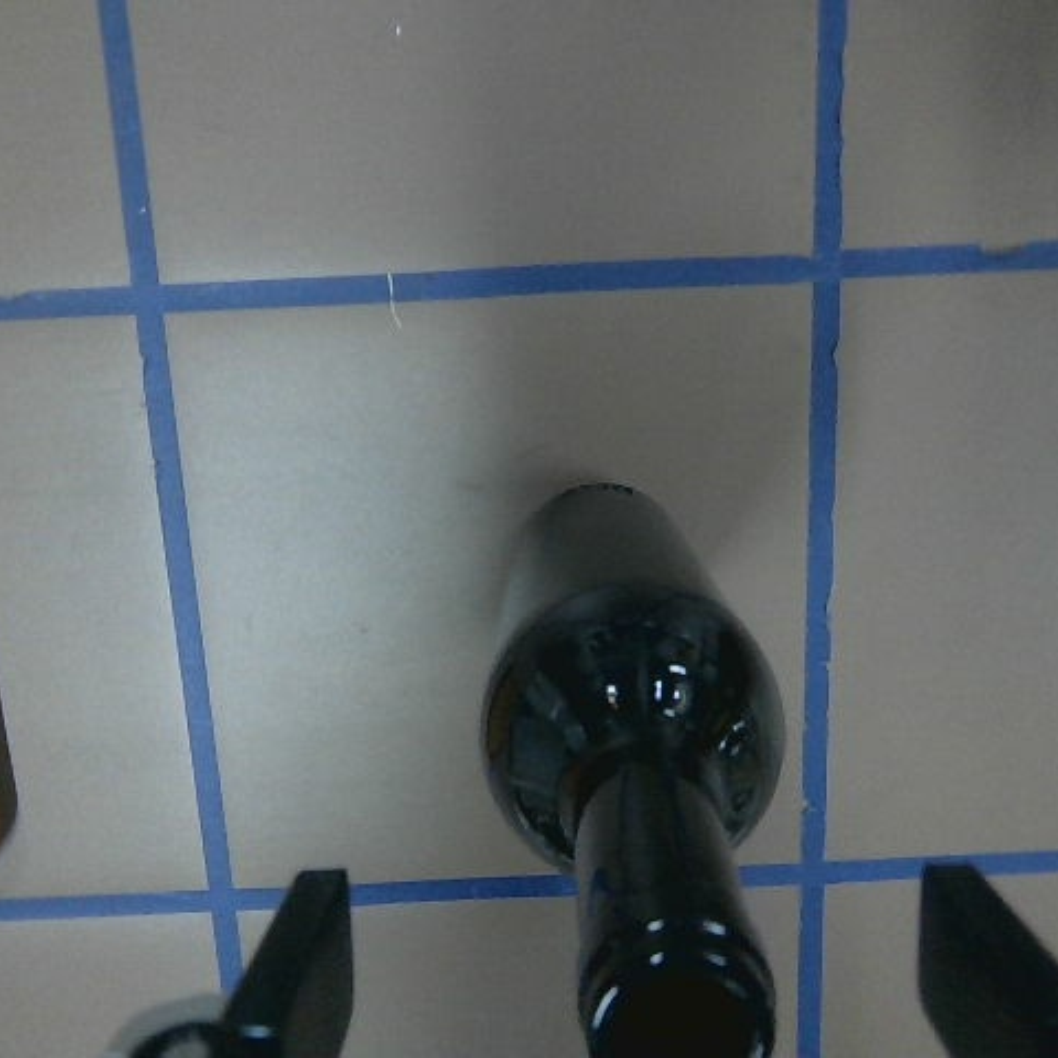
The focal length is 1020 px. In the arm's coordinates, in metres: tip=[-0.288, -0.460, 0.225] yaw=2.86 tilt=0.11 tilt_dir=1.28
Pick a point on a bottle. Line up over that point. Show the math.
Bottle: pixel (635, 728)
Spot straight below the gripper: (629, 898)
Gap right in the picture ≈ 0.005 m
Gap up in the picture ≈ 0.007 m
Picture right, in the arm's axes = (cos(yaw), sin(yaw)) = (cos(2.86), sin(2.86)) = (-0.961, 0.278)
Picture up, in the arm's axes = (-sin(yaw), cos(yaw)) = (-0.278, -0.961)
Move = gap right × picture right + gap up × picture up = 0.005 × (-0.961, 0.278) + 0.007 × (-0.278, -0.961) = (-0.007, -0.005) m
New position = tip + move = (-0.288, -0.460) + (-0.007, -0.005) = (-0.295, -0.465) m
Distance to move = √((-0.007)² + (-0.005)²) = 0.009 m
Already lined up (within 0.02 m)? 0.009 < 0.02, so yes
